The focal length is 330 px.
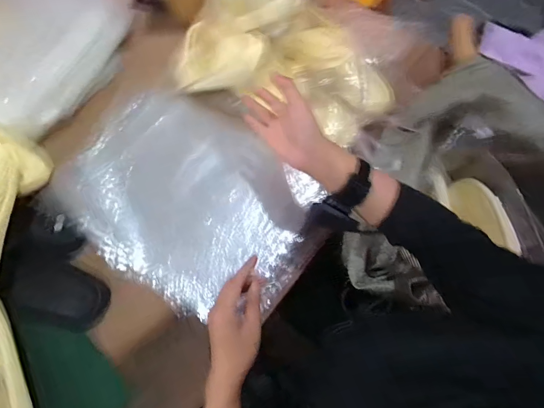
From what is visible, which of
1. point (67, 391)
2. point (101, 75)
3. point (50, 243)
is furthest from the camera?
point (101, 75)

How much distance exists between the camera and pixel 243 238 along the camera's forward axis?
573 mm

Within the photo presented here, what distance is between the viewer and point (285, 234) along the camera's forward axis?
0.563 meters

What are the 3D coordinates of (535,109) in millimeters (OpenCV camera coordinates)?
(421, -151, 518)

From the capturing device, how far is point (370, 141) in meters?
0.550

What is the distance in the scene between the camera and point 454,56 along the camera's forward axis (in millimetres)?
610

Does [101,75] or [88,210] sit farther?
[101,75]

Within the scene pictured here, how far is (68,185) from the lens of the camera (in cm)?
57.4

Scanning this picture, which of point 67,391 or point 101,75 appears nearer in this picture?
point 67,391

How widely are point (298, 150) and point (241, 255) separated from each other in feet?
0.757

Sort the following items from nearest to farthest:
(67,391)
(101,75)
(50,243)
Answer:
1. (67,391)
2. (50,243)
3. (101,75)

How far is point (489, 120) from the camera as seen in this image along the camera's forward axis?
531 mm

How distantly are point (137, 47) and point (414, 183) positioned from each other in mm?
608

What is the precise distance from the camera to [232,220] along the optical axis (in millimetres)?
584

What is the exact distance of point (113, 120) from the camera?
0.624 m

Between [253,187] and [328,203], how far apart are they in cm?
19.0

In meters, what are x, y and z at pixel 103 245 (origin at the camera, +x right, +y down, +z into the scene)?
(-0.277, 0.068, 0.557)

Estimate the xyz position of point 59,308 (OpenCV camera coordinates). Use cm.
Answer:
(-33.4, 16.4, 53.7)

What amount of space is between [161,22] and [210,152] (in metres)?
0.317

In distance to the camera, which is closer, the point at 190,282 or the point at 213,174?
the point at 190,282

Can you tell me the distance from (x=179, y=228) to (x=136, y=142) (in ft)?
0.614

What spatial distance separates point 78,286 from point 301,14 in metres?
0.561

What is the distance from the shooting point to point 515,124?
527 millimetres
